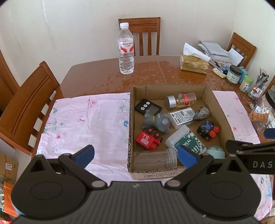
the spot at pixel (115, 17) depth (from camera) (metres): 0.893
measured depth of the spot at pixel (129, 120) (metres): 0.288
distance camera to the spot at pixel (192, 75) (metres): 0.512
the spot at pixel (138, 86) z distance from camera (metres): 0.363
Euclidean distance the spot at pixel (192, 75) to the spot at pixel (129, 120) (metres): 0.398
nearer to lens (the spot at pixel (152, 27) / the spot at pixel (212, 141)): spot at pixel (212, 141)
depth of the spot at pixel (108, 147) (metres): 0.321
distance from the spot at pixel (108, 147) to the spot at pixel (212, 141) (metres): 0.278
